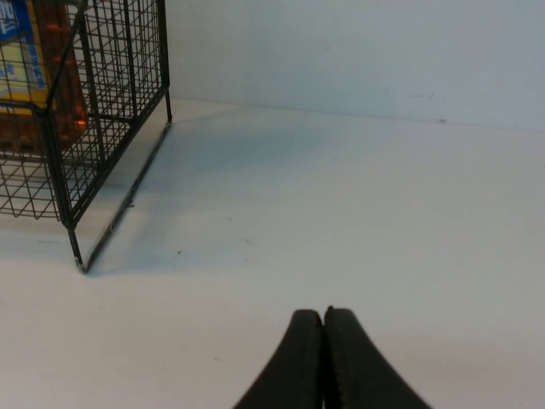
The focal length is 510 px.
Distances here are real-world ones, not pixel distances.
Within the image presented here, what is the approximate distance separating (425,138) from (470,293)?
0.853 ft

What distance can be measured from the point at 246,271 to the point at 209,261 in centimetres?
2.9

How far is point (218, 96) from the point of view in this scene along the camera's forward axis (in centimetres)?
62.2

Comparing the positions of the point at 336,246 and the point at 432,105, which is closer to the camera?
the point at 336,246

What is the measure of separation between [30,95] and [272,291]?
235 mm

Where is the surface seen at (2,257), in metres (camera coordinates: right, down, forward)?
(-0.187, 0.037, 0.372)

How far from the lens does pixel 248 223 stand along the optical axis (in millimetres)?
422

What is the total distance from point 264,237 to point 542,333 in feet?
0.688

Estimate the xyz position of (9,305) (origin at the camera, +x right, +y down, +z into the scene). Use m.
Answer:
(-0.163, 0.063, 0.334)

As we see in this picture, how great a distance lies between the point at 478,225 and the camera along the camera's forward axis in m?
0.439

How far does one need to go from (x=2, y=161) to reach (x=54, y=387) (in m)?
0.265

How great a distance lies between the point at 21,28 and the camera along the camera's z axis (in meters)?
0.390

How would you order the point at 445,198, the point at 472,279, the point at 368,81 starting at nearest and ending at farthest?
the point at 472,279, the point at 445,198, the point at 368,81

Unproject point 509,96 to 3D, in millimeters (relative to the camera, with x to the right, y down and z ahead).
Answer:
(274, -124, 583)

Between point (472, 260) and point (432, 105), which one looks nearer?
point (472, 260)

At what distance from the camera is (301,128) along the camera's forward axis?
58.3cm

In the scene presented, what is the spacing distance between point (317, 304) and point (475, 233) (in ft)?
0.558

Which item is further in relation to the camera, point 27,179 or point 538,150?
point 538,150

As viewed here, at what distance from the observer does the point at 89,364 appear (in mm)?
298

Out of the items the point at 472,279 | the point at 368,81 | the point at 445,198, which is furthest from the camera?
the point at 368,81

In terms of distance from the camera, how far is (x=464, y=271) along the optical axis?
38.6 centimetres

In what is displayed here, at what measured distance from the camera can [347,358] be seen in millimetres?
89

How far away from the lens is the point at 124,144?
17.39 inches
